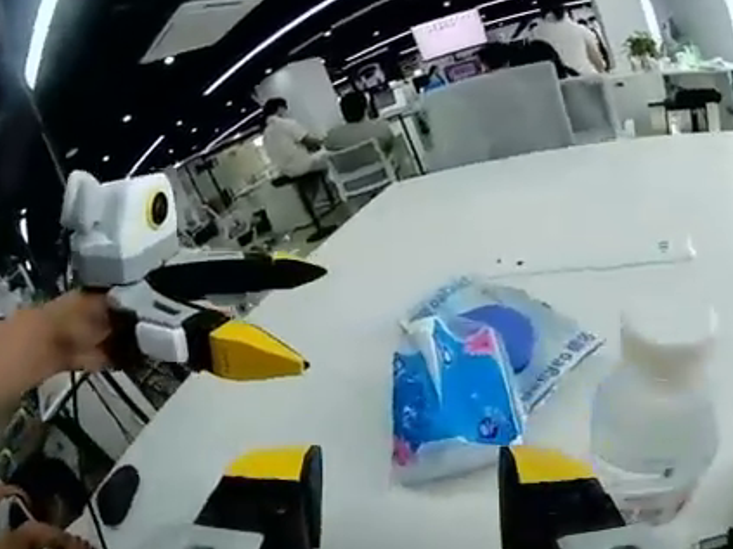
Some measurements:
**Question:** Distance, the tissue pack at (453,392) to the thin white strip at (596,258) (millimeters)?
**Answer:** Straight line: 270 millimeters.

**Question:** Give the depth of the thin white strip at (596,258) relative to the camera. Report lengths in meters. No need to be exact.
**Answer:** 0.39 meters.

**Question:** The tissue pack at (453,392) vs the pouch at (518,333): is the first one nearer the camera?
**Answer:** yep

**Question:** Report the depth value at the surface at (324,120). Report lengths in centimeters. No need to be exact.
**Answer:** 522 centimeters from the camera.

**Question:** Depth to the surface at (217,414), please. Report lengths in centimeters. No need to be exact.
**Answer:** 45 centimeters from the camera.

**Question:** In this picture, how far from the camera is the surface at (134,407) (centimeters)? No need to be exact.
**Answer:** I'd estimate 135 centimeters.

